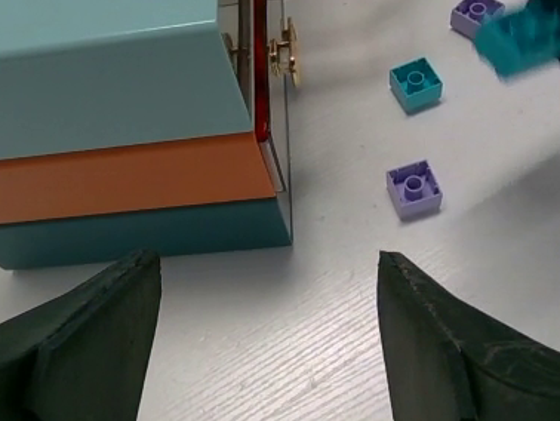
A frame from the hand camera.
Swinging the camera right or left would put the teal lego at <520, 40> farther from the centre of view. Which is it?
=> left
Would denying that the gold knob at <283, 65> is to the right of the teal lego at <520, 40> be a mistake?
=> no
If the gold knob at <283, 65> were moved slightly leftward in the frame, would it get farther from the lavender lego at <414, 191> in the image?
=> yes
